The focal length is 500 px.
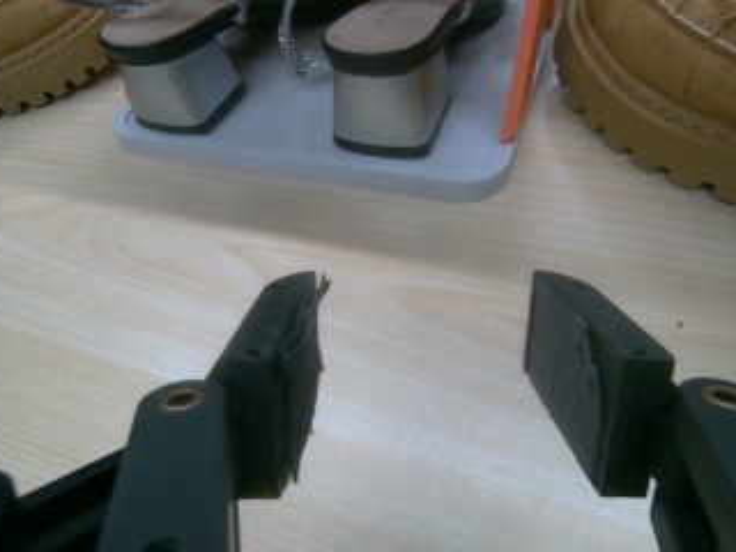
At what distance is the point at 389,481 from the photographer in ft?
0.532

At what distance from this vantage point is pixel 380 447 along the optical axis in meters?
0.169

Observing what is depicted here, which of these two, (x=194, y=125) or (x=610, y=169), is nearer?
(x=610, y=169)

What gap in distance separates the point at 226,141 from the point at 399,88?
10.5cm

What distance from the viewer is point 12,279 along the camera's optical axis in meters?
0.250

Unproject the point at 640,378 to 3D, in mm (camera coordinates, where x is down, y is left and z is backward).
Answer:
(14, -38, -69)

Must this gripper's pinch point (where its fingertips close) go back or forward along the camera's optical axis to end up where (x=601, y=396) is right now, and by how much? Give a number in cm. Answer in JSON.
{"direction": "back", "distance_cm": 3.8}

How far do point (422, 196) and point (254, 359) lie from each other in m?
0.178

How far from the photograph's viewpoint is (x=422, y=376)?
18.2 cm

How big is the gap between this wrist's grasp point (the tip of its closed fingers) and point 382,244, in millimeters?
113

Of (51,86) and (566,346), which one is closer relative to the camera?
(566,346)

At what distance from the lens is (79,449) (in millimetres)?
188

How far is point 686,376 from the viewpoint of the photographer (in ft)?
0.543

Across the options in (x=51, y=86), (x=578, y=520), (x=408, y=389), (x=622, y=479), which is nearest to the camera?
(x=622, y=479)

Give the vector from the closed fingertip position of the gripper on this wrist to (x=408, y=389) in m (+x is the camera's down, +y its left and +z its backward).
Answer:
(0.034, -0.003, -0.068)

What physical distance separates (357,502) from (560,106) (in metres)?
0.217

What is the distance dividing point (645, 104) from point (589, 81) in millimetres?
31

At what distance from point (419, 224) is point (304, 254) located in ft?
0.177

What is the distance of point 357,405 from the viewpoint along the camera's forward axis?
17.9 cm

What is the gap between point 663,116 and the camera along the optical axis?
0.205m

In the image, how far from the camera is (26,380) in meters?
0.211

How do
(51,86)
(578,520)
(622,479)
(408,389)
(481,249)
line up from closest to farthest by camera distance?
1. (622,479)
2. (578,520)
3. (408,389)
4. (481,249)
5. (51,86)

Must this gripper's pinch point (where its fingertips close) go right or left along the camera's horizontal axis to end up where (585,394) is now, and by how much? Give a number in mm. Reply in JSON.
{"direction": "right", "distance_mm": 23}

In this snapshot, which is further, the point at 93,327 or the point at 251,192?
the point at 251,192

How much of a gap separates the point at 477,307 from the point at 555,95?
14.3 cm

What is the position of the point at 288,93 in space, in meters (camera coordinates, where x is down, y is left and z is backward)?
(-0.106, 0.046, -0.291)

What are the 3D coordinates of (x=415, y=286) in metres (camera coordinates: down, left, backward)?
(0.004, -0.020, -0.207)
